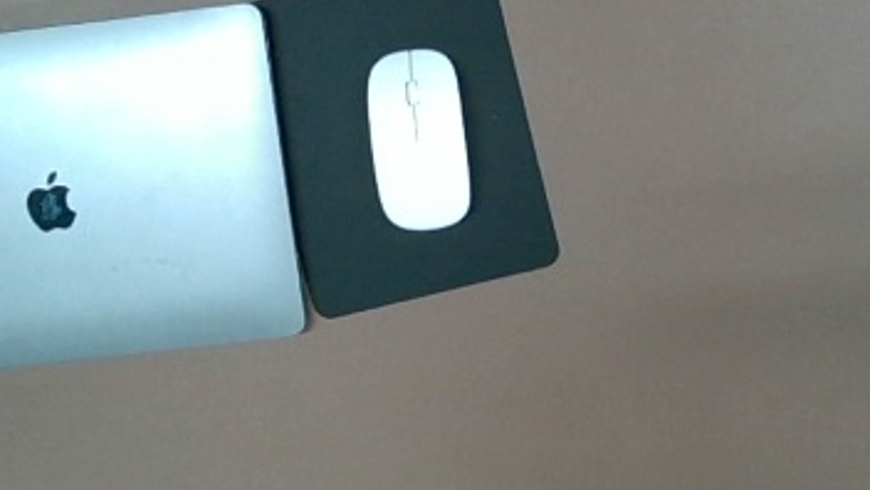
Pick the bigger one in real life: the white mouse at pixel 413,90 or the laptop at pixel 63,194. laptop
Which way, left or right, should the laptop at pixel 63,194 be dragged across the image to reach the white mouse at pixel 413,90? right
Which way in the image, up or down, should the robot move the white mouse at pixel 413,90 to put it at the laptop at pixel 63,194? down
